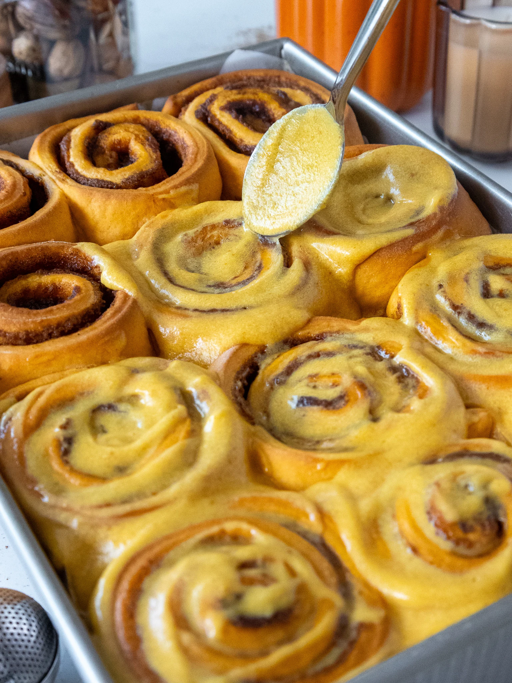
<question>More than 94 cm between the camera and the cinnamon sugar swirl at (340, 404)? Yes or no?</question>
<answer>No</answer>
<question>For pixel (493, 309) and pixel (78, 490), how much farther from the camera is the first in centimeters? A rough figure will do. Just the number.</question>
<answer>6</answer>
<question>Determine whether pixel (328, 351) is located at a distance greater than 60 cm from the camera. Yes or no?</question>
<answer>No</answer>
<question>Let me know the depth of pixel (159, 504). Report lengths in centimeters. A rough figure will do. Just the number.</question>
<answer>35</answer>
